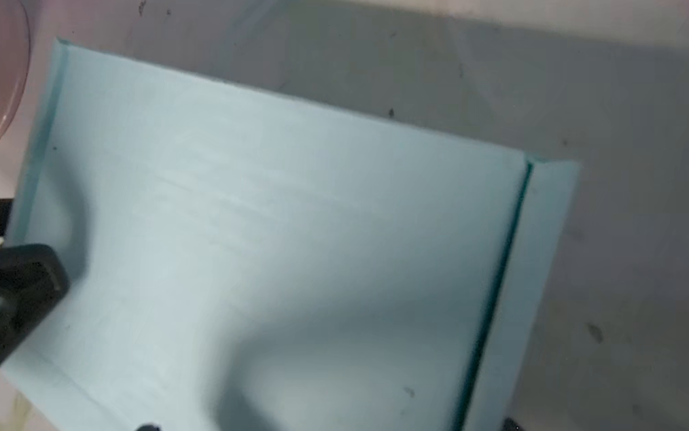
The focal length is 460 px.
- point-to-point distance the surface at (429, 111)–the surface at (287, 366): 76 millimetres
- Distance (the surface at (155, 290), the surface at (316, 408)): 51 millimetres
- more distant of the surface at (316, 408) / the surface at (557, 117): the surface at (557, 117)
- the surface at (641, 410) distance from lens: 106 millimetres
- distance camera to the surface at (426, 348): 85 millimetres
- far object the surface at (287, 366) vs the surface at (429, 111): the surface at (429, 111)
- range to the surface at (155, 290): 116 millimetres
